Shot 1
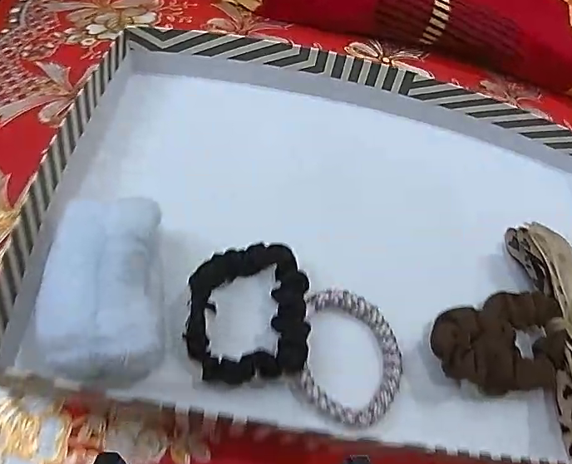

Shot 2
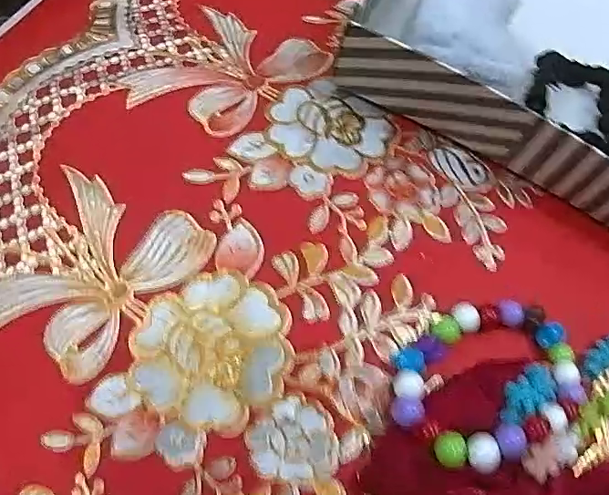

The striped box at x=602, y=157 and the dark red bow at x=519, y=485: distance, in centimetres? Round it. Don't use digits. thirteen centimetres
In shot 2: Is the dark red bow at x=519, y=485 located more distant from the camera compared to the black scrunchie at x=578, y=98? no
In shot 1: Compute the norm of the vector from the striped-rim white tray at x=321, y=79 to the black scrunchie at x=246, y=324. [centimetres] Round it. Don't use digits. seventeen centimetres
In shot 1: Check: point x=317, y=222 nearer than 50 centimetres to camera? yes
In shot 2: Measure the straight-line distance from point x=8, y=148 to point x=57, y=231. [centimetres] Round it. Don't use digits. five centimetres
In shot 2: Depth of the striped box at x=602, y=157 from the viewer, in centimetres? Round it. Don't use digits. nineteen centimetres
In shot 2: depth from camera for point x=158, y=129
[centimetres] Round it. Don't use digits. twenty-one centimetres
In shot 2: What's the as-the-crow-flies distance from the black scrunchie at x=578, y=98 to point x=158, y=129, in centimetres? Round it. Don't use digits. twenty centimetres
